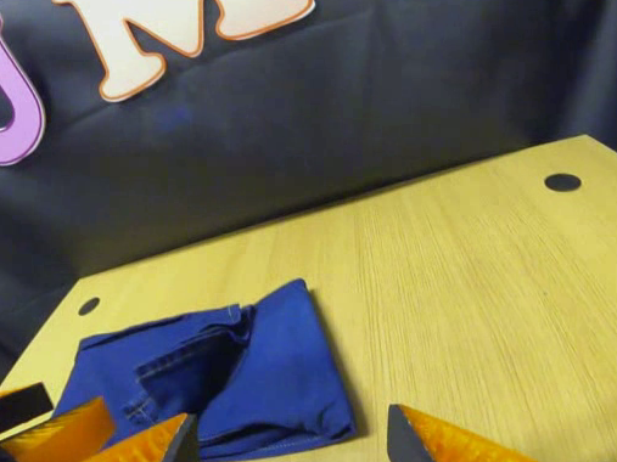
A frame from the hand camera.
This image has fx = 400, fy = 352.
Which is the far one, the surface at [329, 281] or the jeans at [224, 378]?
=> The surface at [329, 281].
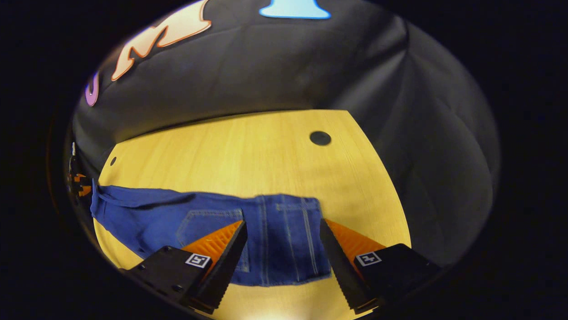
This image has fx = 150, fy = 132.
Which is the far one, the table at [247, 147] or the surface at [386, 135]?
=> The surface at [386, 135].
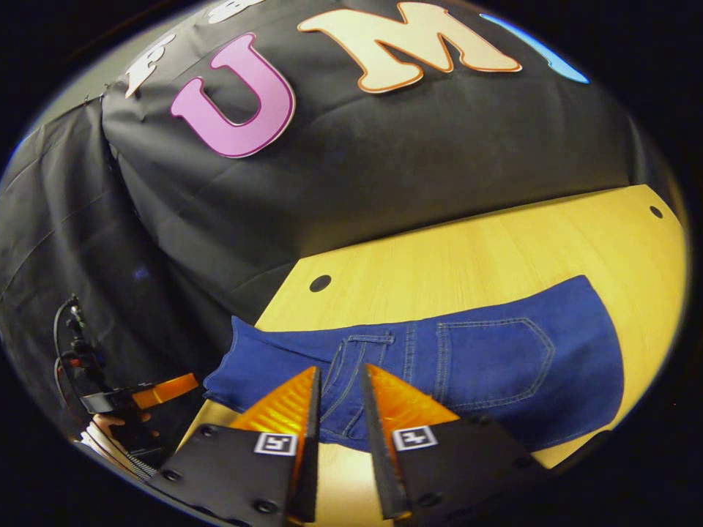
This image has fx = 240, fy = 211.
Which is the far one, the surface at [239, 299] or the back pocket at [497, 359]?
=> The surface at [239, 299].
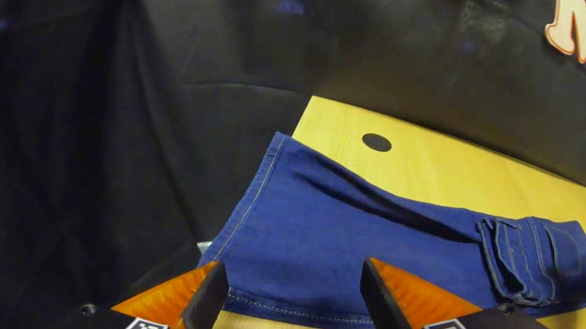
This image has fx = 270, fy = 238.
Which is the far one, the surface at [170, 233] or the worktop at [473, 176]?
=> The surface at [170, 233].
